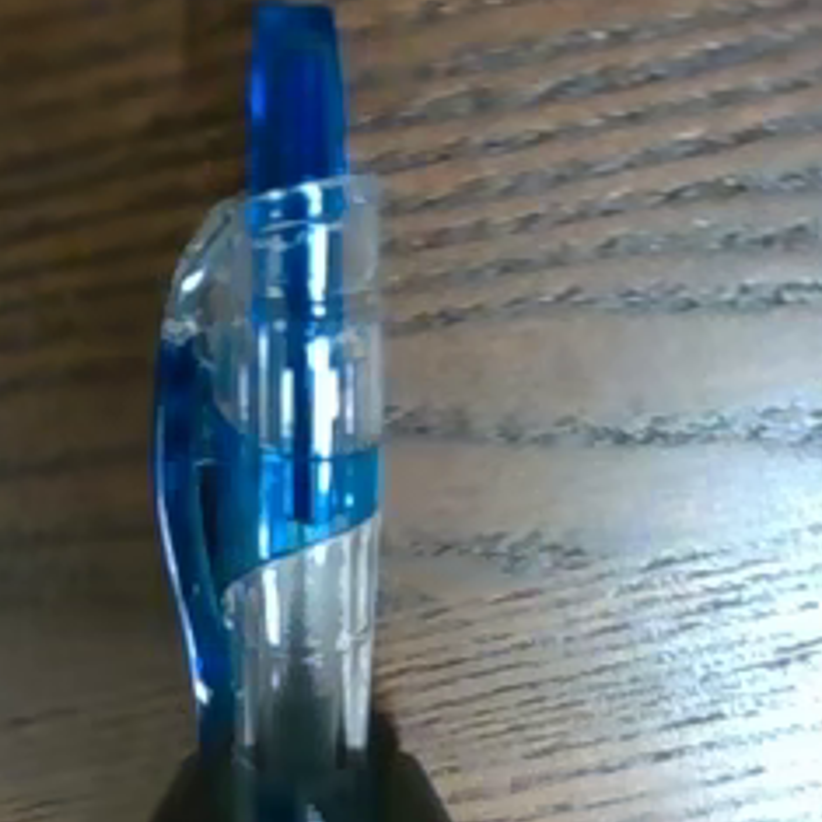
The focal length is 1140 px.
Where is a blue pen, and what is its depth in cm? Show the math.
Pixel: (271, 334)
Opposite edges: (162, 512), (376, 512)
Apparent size = 376 - 162 = 214 px
Actual size: about 1.6 cm
Depth = focal length * actual size / apparent size = 1140 * 1.6 / 214 = 8.5 cm
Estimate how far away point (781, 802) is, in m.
0.098
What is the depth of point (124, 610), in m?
0.090
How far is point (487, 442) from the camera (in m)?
0.086
